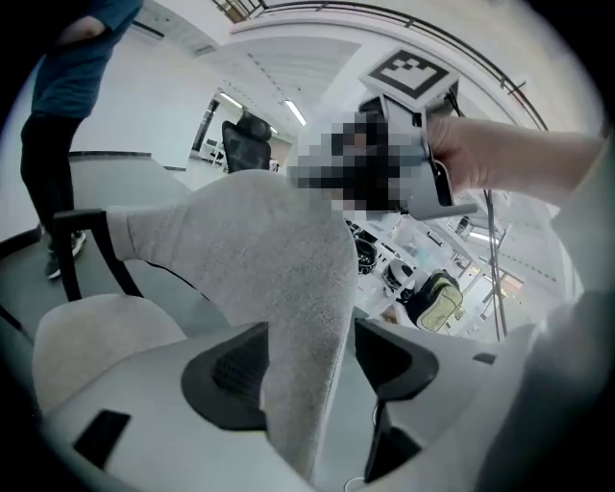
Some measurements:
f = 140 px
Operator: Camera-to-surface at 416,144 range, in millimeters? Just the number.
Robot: 86
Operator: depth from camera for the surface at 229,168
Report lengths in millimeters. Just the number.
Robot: 703
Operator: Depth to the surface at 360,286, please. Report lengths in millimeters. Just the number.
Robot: 1548
